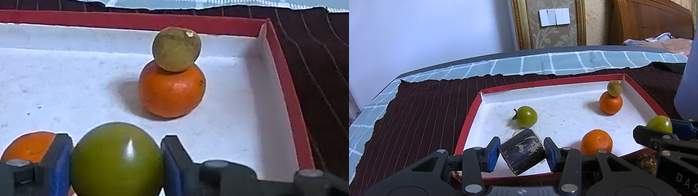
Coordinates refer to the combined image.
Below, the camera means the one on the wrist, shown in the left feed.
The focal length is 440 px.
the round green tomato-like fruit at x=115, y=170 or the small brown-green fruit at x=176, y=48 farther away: The small brown-green fruit.
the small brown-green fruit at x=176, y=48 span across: 3.0 centimeters.
